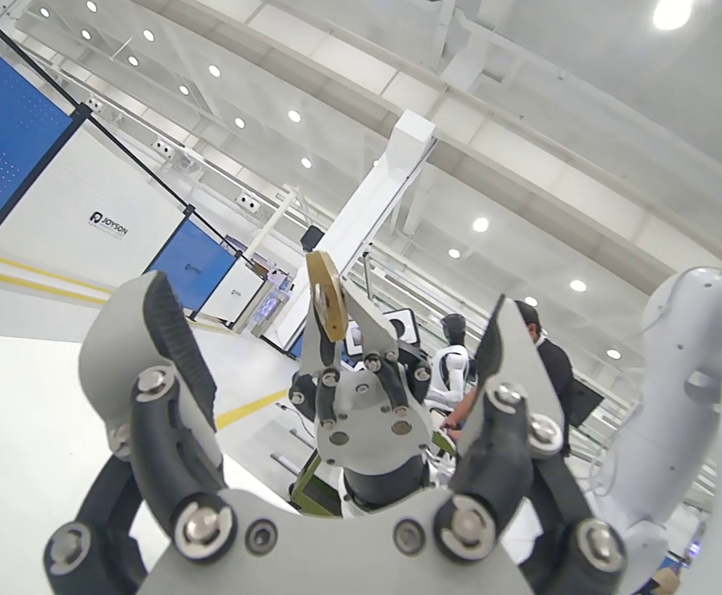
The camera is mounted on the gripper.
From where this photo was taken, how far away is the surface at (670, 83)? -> About 214.1 in from the camera.
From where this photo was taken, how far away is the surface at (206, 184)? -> About 287.2 in from the camera.
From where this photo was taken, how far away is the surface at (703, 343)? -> About 14.4 in from the camera.
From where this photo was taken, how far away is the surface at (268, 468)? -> About 88.0 in from the camera.
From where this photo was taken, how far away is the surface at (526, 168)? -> About 268.4 in from the camera.
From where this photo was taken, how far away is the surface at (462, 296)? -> About 332.2 in from the camera.
